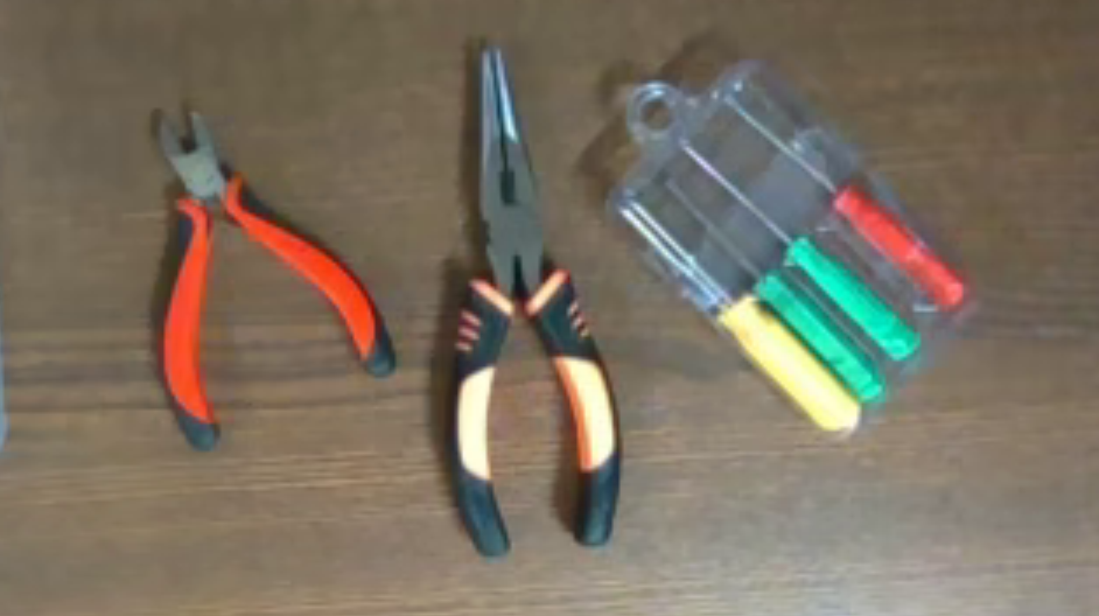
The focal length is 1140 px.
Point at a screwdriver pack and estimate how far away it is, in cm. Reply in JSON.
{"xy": [778, 236], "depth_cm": 38.4}
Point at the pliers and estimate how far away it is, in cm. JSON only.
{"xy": [523, 281], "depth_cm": 38.0}
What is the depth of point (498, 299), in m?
0.377
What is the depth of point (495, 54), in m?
0.383
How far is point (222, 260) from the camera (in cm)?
38.9
